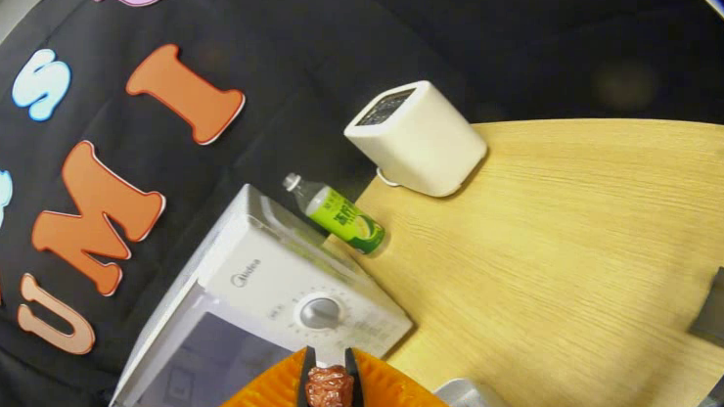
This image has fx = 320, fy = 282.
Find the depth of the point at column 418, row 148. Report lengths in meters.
0.430
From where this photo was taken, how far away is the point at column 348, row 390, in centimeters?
8.5
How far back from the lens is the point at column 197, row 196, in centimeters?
67.4
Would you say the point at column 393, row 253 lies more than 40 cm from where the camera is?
yes
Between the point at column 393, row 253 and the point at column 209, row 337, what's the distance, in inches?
12.6
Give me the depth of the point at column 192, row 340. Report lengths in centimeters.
28.4
